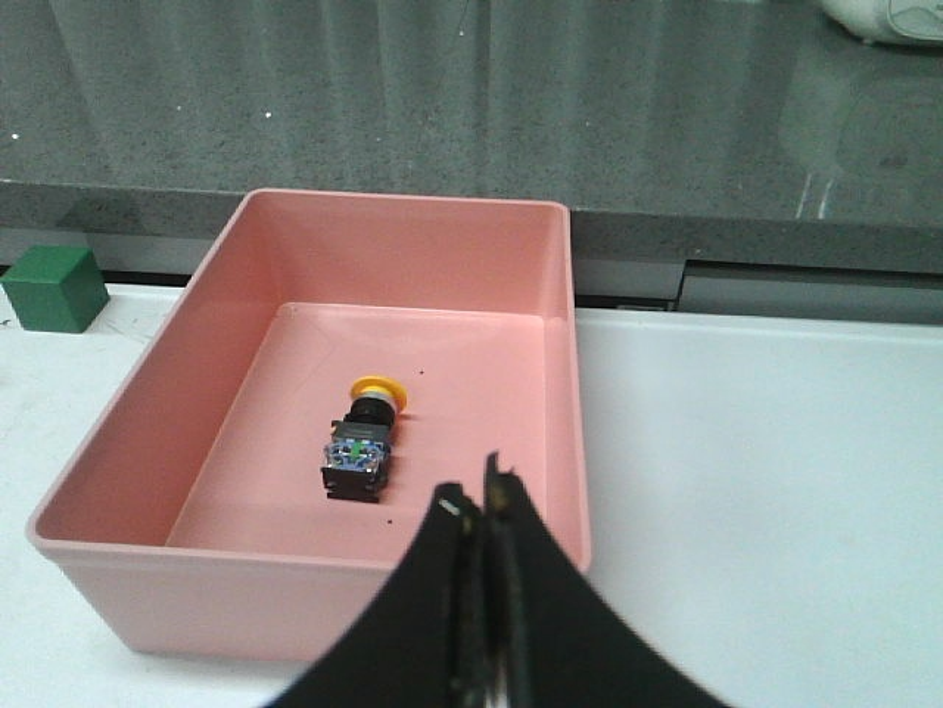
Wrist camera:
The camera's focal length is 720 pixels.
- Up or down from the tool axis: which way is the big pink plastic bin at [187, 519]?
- down
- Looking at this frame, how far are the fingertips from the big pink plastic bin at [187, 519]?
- 14.3in
